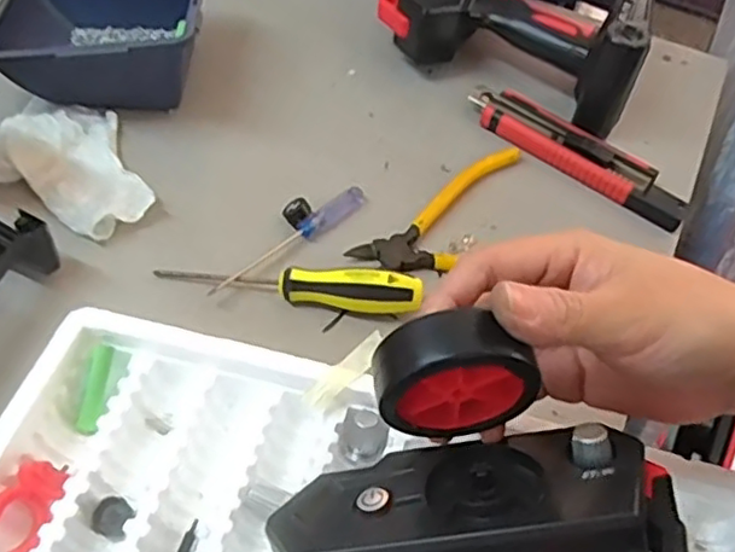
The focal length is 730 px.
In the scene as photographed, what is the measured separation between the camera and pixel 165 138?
0.494m

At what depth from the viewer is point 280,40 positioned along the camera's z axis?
57.9cm

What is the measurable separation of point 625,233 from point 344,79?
231 millimetres

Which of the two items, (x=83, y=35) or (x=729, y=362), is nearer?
(x=729, y=362)

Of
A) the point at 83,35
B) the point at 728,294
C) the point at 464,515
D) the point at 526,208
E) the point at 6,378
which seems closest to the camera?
the point at 464,515

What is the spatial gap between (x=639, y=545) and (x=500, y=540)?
45mm

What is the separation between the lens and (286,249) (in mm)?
438

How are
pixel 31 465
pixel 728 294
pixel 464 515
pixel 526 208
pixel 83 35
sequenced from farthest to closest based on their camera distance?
pixel 83 35 > pixel 526 208 > pixel 31 465 > pixel 728 294 > pixel 464 515

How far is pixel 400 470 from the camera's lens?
28.2cm

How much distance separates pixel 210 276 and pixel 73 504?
152mm

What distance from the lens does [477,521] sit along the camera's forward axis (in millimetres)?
247

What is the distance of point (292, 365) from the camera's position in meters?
0.348

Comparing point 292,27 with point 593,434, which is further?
point 292,27

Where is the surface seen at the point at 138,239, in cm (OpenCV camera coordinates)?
(-13.7, -2.2, 43.7)

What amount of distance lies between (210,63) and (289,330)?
24.8cm

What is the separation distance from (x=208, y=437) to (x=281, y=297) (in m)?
0.093

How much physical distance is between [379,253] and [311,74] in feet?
0.609

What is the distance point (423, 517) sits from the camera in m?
0.255

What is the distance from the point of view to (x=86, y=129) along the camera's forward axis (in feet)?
1.585

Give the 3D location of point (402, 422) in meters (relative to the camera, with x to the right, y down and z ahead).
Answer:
(0.013, 0.053, 0.264)

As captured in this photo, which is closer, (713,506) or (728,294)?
(728,294)

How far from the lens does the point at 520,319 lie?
237 mm

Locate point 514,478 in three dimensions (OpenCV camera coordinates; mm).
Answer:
(53, 72, 259)
